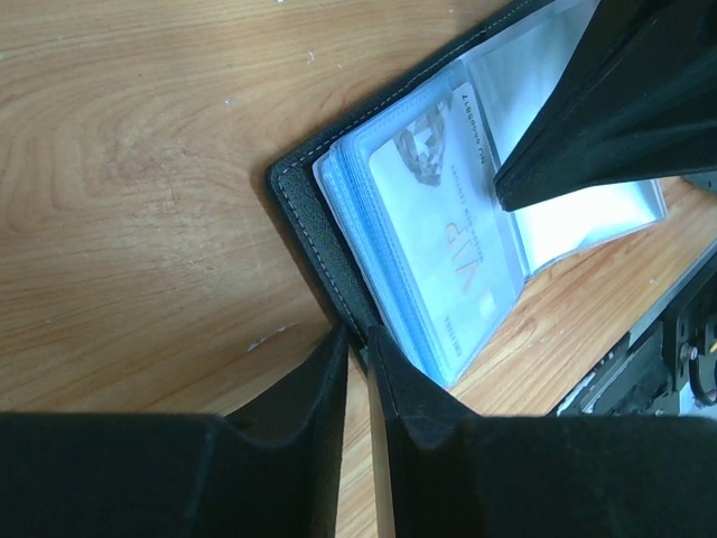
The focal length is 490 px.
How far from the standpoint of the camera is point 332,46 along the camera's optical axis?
13.7cm

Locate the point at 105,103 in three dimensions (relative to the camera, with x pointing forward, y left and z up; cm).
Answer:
(10.3, 5.4, 3.5)

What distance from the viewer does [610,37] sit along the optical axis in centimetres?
12.5

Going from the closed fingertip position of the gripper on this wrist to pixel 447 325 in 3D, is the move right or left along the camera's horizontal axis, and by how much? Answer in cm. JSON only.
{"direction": "right", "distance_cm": 3.2}

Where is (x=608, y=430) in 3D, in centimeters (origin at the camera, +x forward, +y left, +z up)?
(3.4, -1.8, -1.2)

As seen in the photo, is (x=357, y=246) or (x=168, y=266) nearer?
(x=168, y=266)

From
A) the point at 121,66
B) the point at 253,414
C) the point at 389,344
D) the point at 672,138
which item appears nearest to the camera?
the point at 253,414

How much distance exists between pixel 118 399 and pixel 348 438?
0.255ft

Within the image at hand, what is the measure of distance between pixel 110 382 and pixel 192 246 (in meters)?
0.037

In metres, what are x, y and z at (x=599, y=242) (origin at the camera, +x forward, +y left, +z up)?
(0.205, -0.103, 0.011)

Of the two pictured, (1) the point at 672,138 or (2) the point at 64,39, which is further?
(1) the point at 672,138

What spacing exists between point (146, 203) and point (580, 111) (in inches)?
4.58

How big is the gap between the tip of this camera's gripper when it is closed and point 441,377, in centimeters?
4.0

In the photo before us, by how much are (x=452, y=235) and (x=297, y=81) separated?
0.226 feet

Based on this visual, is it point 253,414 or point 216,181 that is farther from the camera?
point 216,181

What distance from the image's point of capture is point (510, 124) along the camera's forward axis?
18.2 centimetres

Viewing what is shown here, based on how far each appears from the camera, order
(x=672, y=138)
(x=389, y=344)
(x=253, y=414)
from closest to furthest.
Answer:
(x=253, y=414) → (x=389, y=344) → (x=672, y=138)

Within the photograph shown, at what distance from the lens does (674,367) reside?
342 mm

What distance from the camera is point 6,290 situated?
0.317 ft

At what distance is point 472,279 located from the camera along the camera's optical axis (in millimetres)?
171

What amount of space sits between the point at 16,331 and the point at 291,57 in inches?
3.64

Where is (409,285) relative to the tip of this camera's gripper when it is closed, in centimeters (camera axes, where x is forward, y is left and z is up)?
(0.2, -1.7, 1.5)

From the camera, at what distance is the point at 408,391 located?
93 millimetres

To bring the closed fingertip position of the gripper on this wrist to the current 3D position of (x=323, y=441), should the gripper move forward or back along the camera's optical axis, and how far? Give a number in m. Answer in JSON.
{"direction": "back", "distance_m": 0.051}

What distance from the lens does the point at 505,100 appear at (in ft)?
0.583

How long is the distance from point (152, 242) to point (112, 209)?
0.011 meters

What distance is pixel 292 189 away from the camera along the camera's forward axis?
0.417ft
